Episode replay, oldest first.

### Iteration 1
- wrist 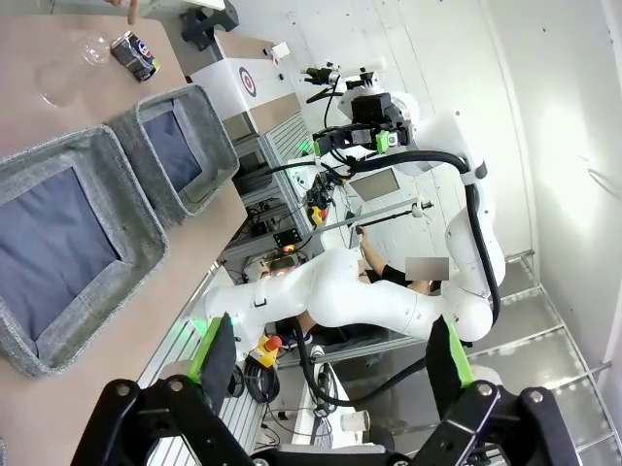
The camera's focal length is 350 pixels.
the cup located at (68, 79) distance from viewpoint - 0.44 m
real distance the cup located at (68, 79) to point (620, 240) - 2.81 m
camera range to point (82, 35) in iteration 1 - 0.47 m
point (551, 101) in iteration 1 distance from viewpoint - 2.22 m

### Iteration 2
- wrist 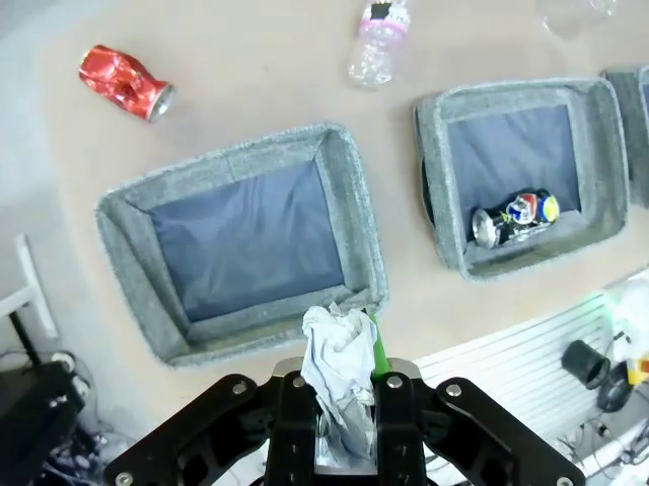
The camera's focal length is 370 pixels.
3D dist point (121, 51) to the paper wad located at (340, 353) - 0.47 m
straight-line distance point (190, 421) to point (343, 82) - 0.40 m
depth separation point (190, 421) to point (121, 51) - 0.28 m

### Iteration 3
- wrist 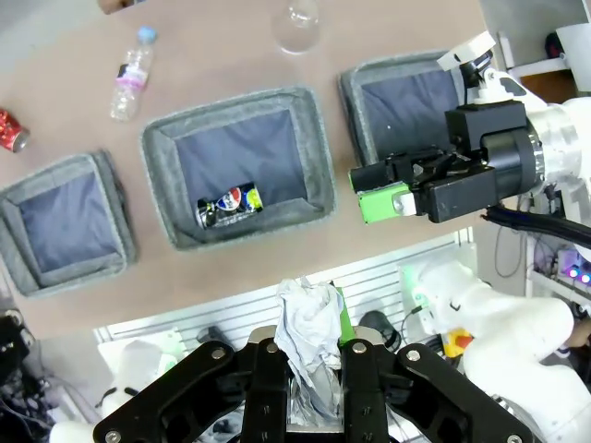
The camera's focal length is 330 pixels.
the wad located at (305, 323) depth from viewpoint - 0.11 m
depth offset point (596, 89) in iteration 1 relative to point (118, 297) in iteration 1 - 1.12 m

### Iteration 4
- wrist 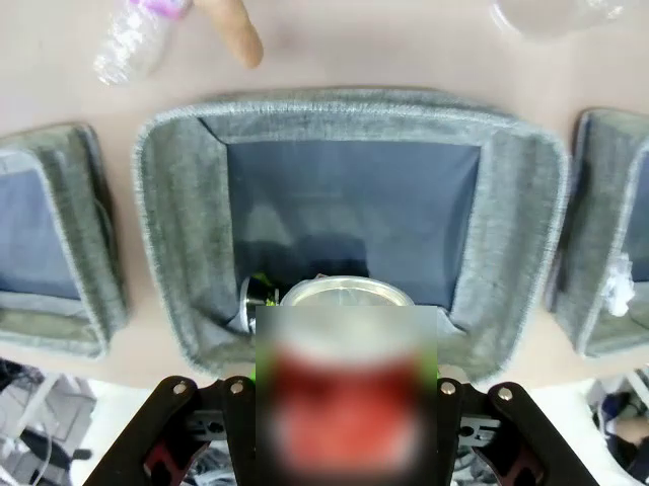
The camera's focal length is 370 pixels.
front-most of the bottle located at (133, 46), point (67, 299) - the bottle located at (133, 46)

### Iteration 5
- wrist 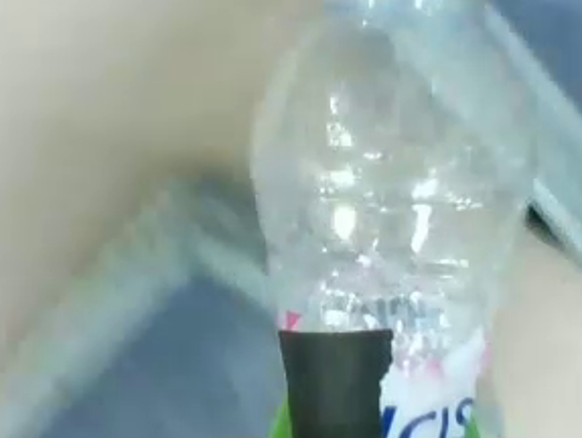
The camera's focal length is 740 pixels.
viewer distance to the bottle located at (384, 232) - 0.11 m
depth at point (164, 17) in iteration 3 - 0.49 m
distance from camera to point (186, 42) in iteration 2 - 0.38 m
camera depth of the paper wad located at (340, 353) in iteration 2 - 0.11 m
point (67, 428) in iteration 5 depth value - 0.36 m
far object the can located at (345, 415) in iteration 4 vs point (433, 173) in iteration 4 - point (433, 173) in iteration 4
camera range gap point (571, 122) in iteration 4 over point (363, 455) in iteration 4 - 0.18 m
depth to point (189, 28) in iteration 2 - 0.37 m
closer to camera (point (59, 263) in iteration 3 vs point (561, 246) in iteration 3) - point (59, 263) in iteration 3
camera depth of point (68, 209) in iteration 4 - 0.24 m
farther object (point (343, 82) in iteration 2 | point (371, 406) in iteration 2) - point (343, 82) in iteration 2
